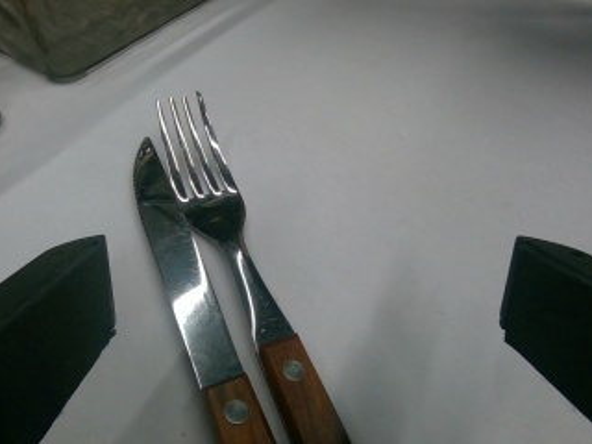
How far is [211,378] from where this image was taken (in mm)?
110

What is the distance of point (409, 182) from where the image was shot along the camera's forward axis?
181 mm

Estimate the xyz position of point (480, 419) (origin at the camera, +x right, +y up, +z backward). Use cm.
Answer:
(5.5, -5.9, -12.3)

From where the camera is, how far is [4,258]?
0.130m

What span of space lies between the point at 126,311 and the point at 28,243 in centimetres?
4.6

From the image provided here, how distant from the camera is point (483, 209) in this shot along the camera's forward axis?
0.582ft

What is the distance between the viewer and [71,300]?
0.072 metres

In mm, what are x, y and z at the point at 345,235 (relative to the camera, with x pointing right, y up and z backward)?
(19, -5, -158)

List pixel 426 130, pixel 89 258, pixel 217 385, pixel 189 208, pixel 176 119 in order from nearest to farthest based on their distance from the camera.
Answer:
pixel 89 258, pixel 217 385, pixel 189 208, pixel 176 119, pixel 426 130

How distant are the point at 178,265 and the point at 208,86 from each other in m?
0.109

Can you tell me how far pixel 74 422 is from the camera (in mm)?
105

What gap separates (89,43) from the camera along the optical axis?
7.32 inches

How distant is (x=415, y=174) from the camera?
0.605ft

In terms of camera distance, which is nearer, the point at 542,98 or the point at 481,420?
the point at 481,420

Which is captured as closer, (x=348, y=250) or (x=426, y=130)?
(x=348, y=250)

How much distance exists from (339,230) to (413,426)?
0.234 ft

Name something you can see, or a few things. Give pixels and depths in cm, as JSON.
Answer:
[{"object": "steel knife", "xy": [180, 269], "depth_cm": 13.2}]

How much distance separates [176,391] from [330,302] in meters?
0.057
